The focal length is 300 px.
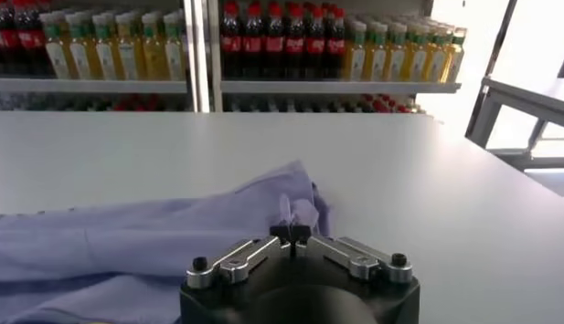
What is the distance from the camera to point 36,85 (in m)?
0.975

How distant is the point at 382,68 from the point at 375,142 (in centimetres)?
72.6

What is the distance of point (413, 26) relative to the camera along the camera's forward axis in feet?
3.464

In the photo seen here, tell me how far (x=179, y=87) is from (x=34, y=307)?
2.942 ft

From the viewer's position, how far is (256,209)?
0.896 ft

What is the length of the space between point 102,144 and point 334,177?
0.322m

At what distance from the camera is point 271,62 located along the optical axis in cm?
104.5

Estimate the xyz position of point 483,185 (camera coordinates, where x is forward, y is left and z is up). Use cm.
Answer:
(36.5, -24.4, -2.9)

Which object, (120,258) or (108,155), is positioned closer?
(120,258)

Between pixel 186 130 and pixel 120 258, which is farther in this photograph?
pixel 186 130

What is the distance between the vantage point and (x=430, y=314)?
210mm

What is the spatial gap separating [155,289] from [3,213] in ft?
0.622

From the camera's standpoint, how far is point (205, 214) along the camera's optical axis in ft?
0.911

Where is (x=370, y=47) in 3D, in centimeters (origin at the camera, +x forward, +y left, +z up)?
(105.1, -30.7, 39.9)

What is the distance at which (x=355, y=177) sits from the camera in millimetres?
373

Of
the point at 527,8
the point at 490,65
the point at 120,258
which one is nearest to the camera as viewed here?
the point at 120,258

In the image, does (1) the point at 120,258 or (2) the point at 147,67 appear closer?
(1) the point at 120,258

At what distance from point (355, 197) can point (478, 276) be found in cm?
13.3

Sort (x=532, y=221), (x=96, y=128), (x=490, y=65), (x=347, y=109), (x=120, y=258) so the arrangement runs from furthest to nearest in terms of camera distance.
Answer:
(x=347, y=109) > (x=490, y=65) > (x=96, y=128) > (x=532, y=221) > (x=120, y=258)

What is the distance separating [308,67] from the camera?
1.065 meters

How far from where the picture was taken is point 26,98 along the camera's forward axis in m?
1.179

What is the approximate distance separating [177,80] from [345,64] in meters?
0.585

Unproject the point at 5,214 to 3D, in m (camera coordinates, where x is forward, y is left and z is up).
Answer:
(0.286, 0.264, -0.050)
